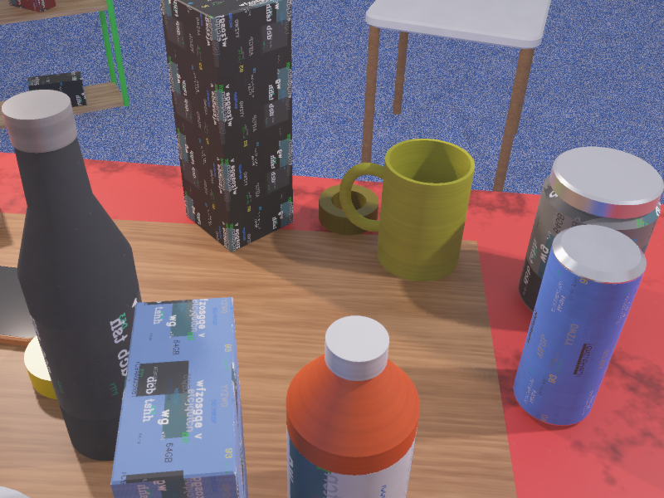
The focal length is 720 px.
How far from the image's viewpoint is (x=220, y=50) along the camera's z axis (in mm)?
505

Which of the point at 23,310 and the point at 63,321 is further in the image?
the point at 23,310

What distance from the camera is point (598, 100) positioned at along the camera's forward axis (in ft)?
8.130

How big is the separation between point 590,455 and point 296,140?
182.2 cm

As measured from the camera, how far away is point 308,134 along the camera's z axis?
2.237 meters

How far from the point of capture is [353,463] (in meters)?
0.339

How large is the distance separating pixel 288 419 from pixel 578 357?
0.190 meters

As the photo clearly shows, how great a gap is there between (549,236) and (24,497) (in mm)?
375

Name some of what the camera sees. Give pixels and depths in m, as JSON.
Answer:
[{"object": "mug", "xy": [417, 207], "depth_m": 0.549}, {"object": "bottle", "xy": [351, 418], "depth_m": 0.335}]

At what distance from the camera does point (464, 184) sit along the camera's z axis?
1.788 ft

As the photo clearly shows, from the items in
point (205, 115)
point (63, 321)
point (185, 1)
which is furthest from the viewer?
point (205, 115)

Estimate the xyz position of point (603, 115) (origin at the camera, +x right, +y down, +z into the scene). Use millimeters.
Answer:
(907, -444, 2386)

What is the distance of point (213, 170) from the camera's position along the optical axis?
578 millimetres

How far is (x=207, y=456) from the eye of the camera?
249 mm

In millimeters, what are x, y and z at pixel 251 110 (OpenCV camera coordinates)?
(-62, -107, 553)

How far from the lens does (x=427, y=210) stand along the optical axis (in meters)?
0.548

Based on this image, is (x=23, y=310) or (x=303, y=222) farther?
(x=303, y=222)

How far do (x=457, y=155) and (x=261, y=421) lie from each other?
0.865ft
